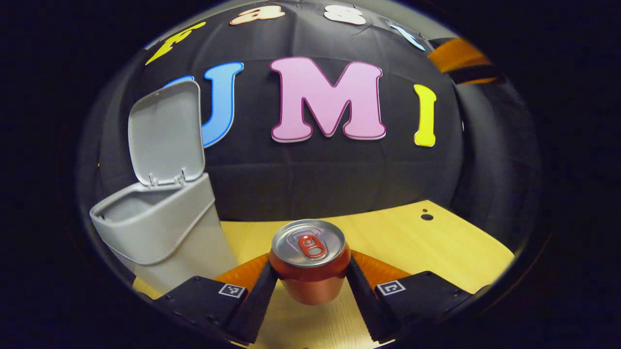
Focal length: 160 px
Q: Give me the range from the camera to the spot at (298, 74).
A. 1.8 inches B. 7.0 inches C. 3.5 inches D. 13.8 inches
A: D
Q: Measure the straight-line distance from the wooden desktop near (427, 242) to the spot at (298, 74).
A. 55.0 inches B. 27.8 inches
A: B
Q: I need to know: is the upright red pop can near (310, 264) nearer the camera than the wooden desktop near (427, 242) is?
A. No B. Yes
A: B
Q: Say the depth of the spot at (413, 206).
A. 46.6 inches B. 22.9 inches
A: B
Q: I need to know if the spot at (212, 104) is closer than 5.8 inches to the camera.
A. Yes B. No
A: B
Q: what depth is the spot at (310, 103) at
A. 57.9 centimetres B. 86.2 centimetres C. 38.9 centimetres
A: C
